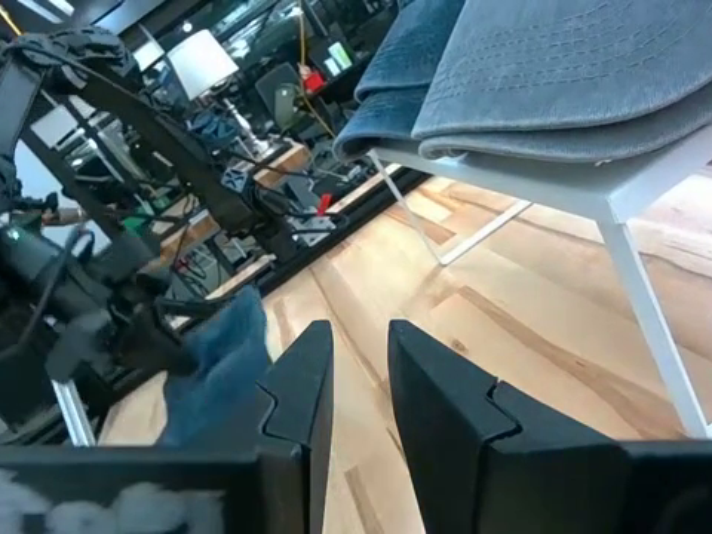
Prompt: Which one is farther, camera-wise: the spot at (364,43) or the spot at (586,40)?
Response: spot at (364,43)

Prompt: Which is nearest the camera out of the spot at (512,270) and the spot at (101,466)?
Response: spot at (101,466)

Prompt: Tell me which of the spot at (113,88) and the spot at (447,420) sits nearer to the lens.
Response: spot at (447,420)

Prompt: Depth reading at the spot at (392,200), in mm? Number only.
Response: 758

